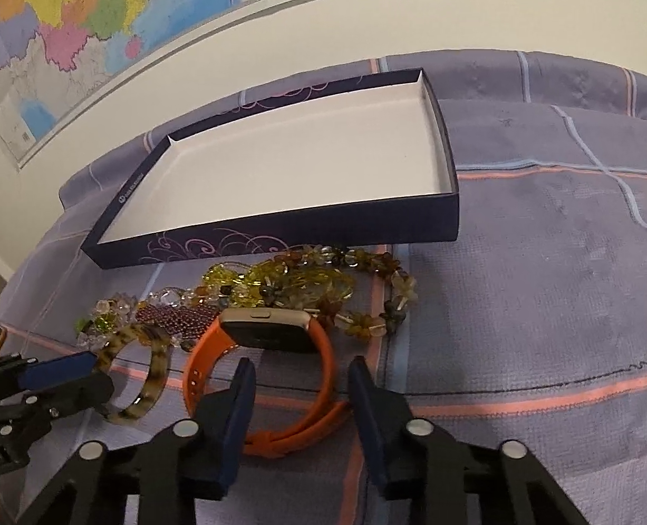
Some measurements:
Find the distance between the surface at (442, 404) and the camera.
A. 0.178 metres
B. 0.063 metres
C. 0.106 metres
C

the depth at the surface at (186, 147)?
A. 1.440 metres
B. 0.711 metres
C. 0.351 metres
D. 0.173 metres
C

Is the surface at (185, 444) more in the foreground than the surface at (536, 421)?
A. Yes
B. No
A

